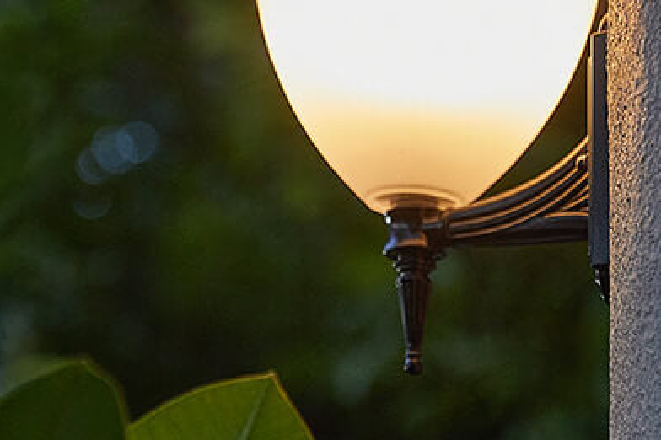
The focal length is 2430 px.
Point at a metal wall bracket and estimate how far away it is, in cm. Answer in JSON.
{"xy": [513, 214], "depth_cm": 147.5}
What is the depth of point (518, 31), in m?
1.39
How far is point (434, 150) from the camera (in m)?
1.42
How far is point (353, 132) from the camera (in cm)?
141.0
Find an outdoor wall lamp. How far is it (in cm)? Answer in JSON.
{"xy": [430, 10], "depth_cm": 136.6}
